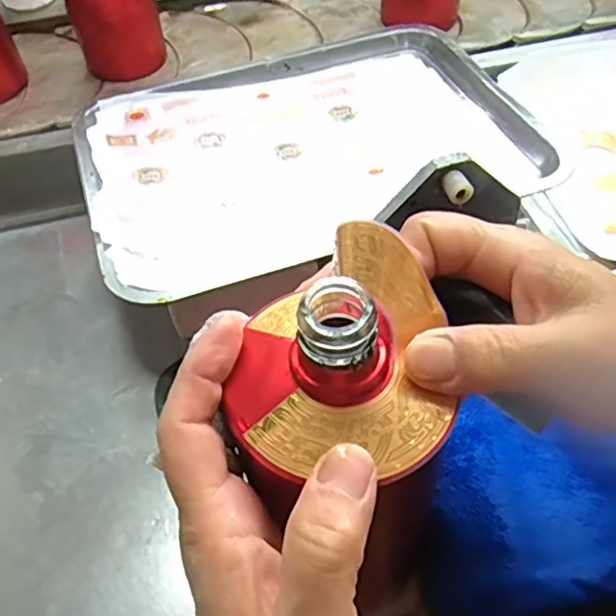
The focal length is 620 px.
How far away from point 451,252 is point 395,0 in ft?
1.761

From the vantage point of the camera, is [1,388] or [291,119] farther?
[291,119]

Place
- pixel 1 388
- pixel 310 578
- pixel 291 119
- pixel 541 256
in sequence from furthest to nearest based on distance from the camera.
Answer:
pixel 291 119 → pixel 1 388 → pixel 541 256 → pixel 310 578

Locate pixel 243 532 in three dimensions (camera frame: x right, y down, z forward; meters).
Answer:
(-0.020, 0.070, 0.193)

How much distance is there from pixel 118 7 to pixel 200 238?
273 millimetres

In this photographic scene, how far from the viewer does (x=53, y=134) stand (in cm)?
55.4

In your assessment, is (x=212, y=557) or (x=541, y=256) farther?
(x=541, y=256)

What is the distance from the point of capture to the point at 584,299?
20.7 centimetres

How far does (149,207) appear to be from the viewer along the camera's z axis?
1.519 ft

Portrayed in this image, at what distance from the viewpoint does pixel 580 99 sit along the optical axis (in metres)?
0.559

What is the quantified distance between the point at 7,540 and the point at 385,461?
0.279 m

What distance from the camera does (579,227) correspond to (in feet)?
1.624

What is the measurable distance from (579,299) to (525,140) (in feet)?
1.018

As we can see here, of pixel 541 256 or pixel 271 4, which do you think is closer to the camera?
pixel 541 256

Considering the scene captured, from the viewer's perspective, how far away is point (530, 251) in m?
0.216

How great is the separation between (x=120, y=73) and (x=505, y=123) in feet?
1.253

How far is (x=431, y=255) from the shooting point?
0.225 metres

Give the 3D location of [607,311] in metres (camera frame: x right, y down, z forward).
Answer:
(0.099, 0.001, 0.205)

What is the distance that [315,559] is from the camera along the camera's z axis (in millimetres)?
168

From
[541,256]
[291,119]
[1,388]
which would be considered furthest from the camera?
[291,119]

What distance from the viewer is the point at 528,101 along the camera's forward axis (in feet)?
1.867

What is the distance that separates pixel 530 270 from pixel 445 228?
33 mm

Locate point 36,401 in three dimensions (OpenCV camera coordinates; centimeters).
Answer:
(-18.8, 6.5, 42.8)
